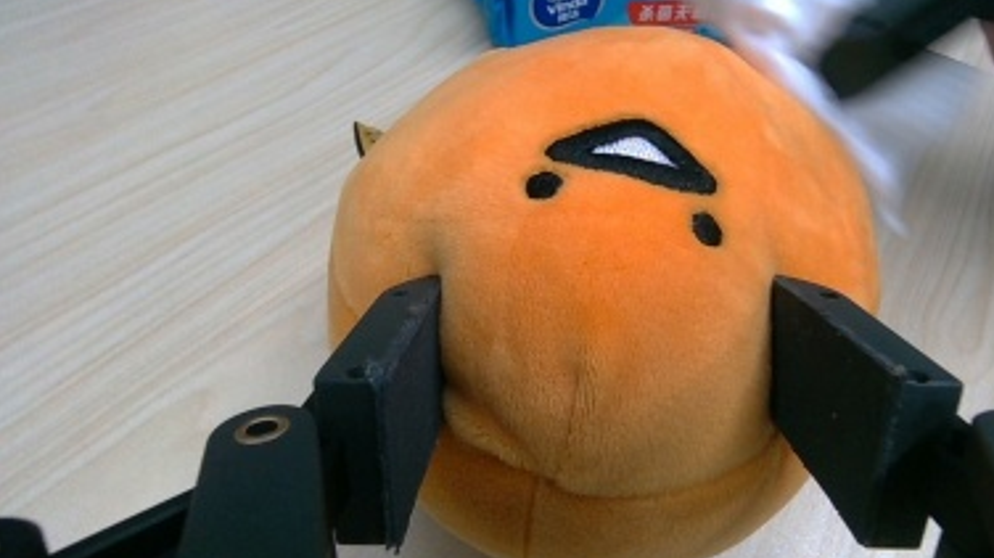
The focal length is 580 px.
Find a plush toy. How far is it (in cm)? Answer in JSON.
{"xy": [604, 289], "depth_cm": 7.7}
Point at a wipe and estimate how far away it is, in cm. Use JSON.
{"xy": [799, 27], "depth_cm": 12.6}
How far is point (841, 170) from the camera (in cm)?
10.2
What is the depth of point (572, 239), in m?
0.079
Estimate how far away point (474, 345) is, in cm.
8.0
